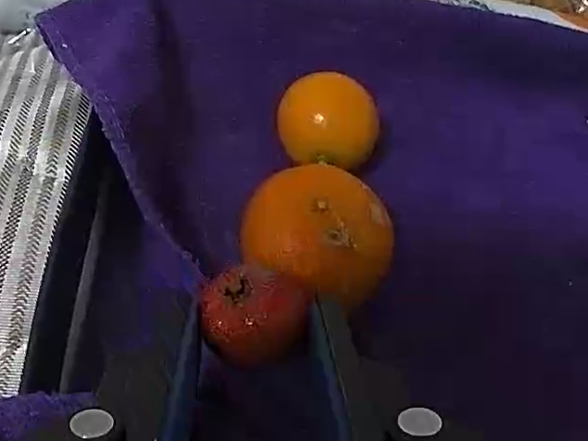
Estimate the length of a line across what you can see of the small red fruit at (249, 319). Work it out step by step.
True size ≈ 2.1 cm
Edges: (235, 363), (267, 269)
Size in the image = √((267 − 235)² + (363 − 269)²) = 99 px
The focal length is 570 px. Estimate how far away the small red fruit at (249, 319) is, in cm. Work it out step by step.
Depth = focal length × true size ÷ size in the image = 570 × 2.1 ÷ 99 = 12.1 cm
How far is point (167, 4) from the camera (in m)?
0.201
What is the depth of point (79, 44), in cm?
17.4
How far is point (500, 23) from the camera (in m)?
0.216
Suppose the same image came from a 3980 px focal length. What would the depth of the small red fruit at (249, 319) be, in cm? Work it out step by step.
Depth = focal length × true size ÷ size in the image = 3980 × 2.1 ÷ 99 = 84.4 cm
